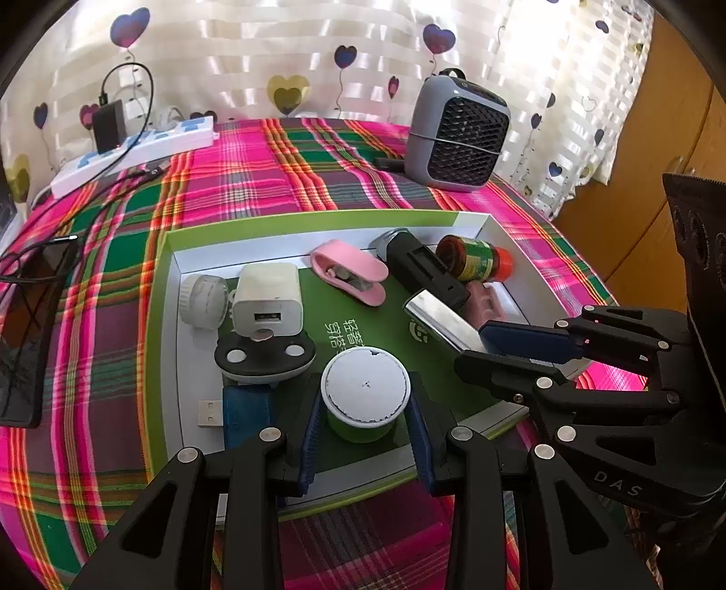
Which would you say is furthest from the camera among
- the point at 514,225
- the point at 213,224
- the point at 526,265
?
the point at 514,225

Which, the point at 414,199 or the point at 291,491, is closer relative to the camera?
the point at 291,491

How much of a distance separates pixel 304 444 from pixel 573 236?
1098mm

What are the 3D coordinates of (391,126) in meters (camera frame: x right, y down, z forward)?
(0.055, -0.342, 0.443)

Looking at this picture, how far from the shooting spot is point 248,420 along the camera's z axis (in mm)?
99

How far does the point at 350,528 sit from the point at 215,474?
0.230 ft

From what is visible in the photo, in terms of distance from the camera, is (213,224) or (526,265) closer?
(213,224)

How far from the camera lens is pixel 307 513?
0.237 feet

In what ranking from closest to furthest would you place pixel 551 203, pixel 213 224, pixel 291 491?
pixel 291 491, pixel 213 224, pixel 551 203

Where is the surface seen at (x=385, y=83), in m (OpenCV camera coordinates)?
(0.041, -0.400, 0.377)

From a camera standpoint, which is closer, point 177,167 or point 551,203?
point 177,167

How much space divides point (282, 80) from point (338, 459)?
484mm

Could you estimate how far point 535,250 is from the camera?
27.0 cm

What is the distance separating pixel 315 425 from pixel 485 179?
1.059 ft

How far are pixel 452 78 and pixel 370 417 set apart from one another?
0.967 ft

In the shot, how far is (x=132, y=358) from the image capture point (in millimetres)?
113

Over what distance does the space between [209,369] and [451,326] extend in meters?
0.127

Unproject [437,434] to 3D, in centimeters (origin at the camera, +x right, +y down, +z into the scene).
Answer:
(2.3, 3.9, 7.8)

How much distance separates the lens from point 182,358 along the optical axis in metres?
0.121

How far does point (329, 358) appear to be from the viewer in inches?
5.55

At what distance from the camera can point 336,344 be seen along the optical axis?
147 millimetres

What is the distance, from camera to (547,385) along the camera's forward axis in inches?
3.55

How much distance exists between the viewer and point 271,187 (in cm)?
22.6
